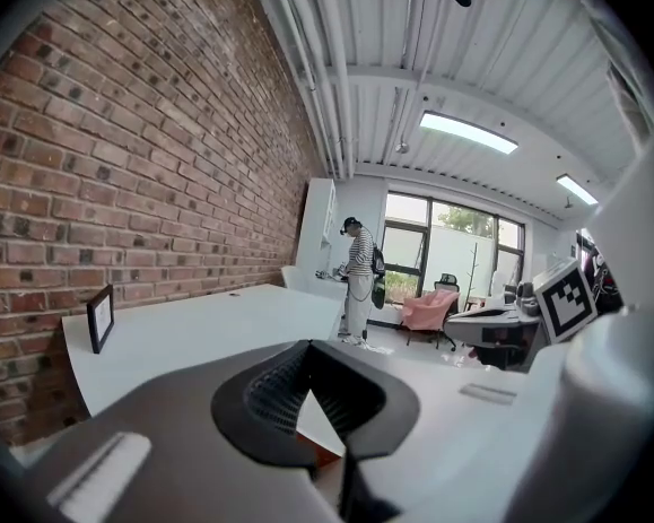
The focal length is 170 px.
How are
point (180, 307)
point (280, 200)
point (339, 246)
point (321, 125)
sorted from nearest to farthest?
point (180, 307)
point (280, 200)
point (321, 125)
point (339, 246)

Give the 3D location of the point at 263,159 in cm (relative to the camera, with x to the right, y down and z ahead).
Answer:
(-41.0, -68.2, 97.7)

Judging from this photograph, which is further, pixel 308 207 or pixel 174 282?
pixel 308 207

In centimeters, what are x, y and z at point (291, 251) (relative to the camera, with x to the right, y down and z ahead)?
(-38.9, -11.4, 184.8)

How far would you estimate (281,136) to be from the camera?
1.12 meters

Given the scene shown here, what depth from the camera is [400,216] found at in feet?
10.66

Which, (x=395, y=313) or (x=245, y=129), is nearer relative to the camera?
(x=245, y=129)

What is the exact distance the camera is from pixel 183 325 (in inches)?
15.72

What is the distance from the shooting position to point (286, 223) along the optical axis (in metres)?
1.56

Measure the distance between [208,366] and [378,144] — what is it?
10.297ft

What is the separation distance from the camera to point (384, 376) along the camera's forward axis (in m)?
0.07

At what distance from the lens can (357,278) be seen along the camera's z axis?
6.836 feet

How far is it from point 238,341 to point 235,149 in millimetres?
895

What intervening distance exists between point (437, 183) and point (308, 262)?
296.1 cm

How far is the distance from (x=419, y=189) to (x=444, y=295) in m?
2.04

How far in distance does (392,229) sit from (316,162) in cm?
197.2

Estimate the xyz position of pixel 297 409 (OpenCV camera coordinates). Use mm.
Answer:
(-16, 94, 86)

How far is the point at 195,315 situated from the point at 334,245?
2.53 meters

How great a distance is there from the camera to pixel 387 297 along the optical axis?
128.66 inches

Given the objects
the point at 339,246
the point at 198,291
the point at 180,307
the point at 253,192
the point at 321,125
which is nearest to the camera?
the point at 180,307

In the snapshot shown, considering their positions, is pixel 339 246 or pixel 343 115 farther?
pixel 339 246

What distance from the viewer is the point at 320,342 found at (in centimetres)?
10.2

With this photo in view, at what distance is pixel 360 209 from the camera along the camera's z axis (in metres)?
3.04
